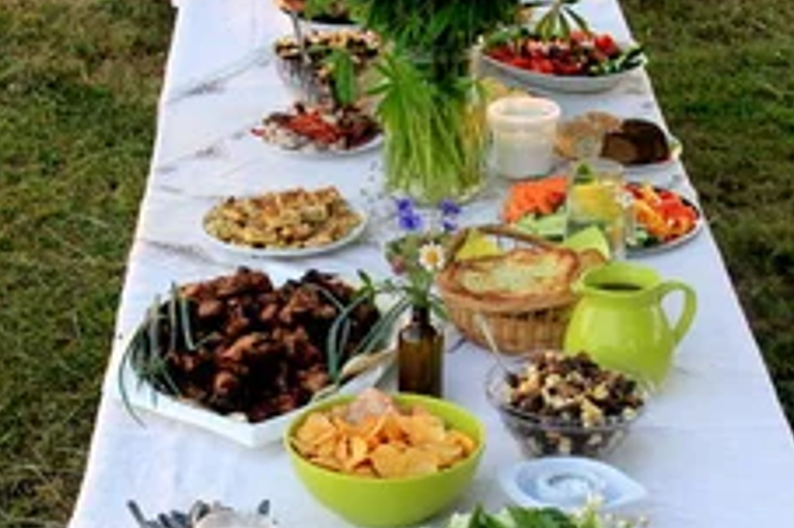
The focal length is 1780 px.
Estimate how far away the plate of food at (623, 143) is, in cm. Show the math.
Edges: (557, 133), (677, 146)
True size ~ 23.1 cm
Size in pixels = sqrt((677 - 557)**2 + (146 - 133)**2) = 121 px
Distance = focal length * true size / size in pixels = 1780 * 23.1 / 121 = 339.8 cm
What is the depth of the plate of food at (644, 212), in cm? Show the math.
Edges: (502, 207), (701, 220)
True size ~ 35.0 cm
Size in pixels = sqrt((701 - 502)**2 + (220 - 207)**2) = 199 px
Distance = focal length * true size / size in pixels = 1780 * 35.0 / 199 = 313.1 cm
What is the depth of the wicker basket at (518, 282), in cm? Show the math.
Edges: (436, 268), (573, 307)
True size ~ 21.7 cm
Size in pixels = sqrt((573 - 436)**2 + (307 - 268)**2) = 142 px
Distance = focal length * true size / size in pixels = 1780 * 21.7 / 142 = 272.0 cm
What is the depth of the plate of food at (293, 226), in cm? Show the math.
Edges: (201, 227), (365, 216)
True size ~ 28.5 cm
Size in pixels = sqrt((365 - 201)**2 + (227 - 216)**2) = 164 px
Distance = focal length * true size / size in pixels = 1780 * 28.5 / 164 = 309.3 cm
